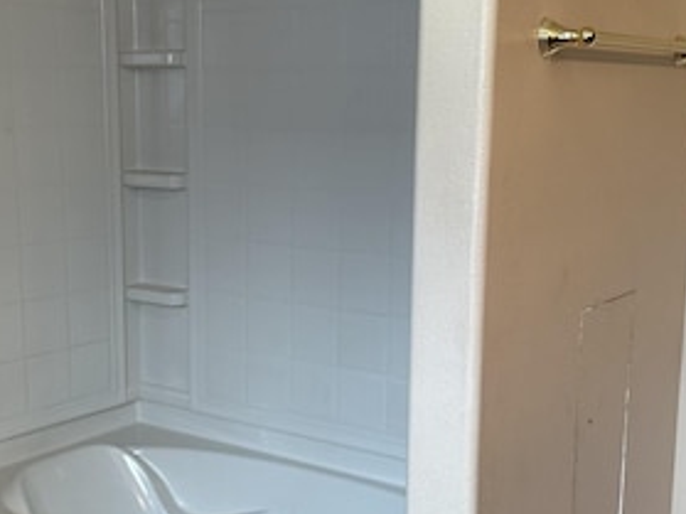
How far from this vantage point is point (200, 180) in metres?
2.99

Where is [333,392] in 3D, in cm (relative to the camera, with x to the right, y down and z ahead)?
(-3, 35, 282)

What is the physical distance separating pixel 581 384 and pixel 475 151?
0.59 metres

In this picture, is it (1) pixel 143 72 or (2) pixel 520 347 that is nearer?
(2) pixel 520 347

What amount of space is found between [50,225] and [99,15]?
59cm

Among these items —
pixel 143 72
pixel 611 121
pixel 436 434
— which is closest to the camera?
pixel 436 434

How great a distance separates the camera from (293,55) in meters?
2.77

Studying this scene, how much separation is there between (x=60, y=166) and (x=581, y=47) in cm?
164

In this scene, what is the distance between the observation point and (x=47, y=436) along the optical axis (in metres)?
2.96

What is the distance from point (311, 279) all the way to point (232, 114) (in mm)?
492

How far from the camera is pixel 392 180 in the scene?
104 inches

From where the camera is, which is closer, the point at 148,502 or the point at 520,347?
the point at 520,347

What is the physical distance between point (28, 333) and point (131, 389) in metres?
0.43

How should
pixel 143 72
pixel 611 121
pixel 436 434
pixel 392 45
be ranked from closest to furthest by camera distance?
pixel 436 434, pixel 611 121, pixel 392 45, pixel 143 72

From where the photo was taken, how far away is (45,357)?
2945mm

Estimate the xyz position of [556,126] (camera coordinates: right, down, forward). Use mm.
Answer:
(327, -200, 1710)

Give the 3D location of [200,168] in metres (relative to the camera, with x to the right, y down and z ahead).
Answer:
(-0.39, -0.24, 2.98)

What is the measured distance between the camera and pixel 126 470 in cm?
297

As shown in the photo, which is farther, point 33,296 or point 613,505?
point 33,296

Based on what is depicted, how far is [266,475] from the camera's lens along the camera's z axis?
2843 mm

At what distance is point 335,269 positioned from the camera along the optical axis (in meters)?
2.78

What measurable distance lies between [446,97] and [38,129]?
5.34 feet

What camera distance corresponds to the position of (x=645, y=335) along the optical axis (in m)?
2.15
